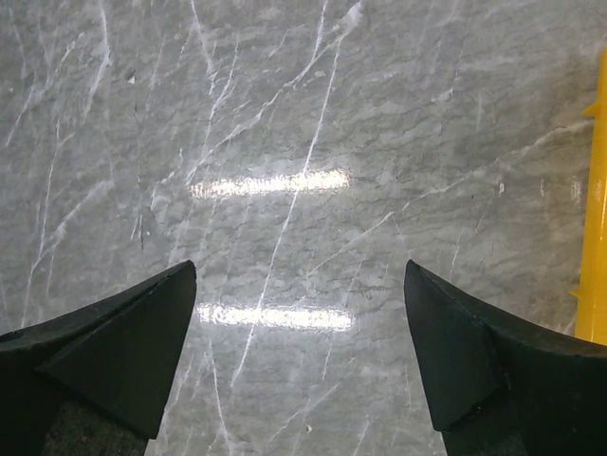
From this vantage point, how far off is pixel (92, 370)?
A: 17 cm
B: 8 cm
B: 8 cm
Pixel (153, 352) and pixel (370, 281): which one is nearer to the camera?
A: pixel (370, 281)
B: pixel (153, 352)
B: pixel (153, 352)
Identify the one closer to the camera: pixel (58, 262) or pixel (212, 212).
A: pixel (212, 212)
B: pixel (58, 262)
A: pixel (212, 212)
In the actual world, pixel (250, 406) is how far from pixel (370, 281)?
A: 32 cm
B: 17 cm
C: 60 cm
B: 17 cm
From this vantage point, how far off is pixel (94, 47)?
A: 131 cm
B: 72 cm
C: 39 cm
C: 39 cm
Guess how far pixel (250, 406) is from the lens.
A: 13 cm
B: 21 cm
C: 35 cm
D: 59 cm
C: 35 cm
